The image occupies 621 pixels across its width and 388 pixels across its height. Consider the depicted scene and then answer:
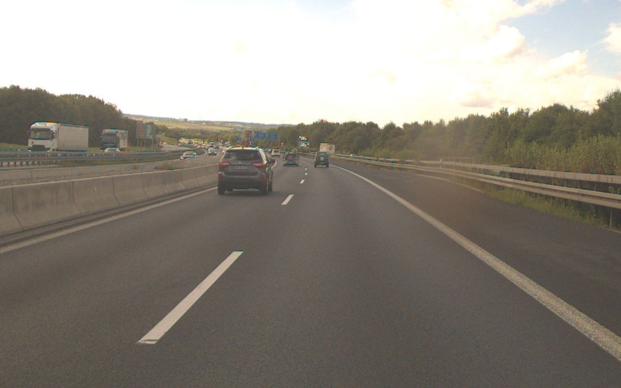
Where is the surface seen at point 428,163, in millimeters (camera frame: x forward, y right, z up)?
(60498, 9096, 2196)

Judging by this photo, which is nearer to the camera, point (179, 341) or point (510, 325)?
point (179, 341)

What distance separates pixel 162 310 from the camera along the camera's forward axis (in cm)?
791

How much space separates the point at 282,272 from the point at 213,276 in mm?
952

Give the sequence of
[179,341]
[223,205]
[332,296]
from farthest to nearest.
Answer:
[223,205] > [332,296] > [179,341]

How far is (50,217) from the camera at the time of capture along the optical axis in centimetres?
1723

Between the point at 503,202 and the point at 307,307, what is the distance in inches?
726

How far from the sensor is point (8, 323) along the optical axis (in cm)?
749

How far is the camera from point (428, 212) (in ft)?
68.5

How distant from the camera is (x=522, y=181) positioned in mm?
27420

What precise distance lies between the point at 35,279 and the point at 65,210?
8.77 meters

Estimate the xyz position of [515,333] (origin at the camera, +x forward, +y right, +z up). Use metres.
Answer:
(6.84, 1.78, -1.16)

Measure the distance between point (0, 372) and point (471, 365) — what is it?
3.40 m

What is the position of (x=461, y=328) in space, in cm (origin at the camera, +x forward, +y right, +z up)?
(702, 134, -114)

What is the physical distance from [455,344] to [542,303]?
2112mm

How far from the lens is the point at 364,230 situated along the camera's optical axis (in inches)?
638

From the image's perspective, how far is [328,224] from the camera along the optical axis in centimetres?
1748

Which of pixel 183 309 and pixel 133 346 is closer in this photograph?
pixel 133 346

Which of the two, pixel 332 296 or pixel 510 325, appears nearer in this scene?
pixel 510 325

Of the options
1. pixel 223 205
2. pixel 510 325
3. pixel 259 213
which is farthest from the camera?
pixel 223 205

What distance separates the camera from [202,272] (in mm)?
10560

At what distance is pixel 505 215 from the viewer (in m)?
20.1

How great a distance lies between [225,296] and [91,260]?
3.54 meters
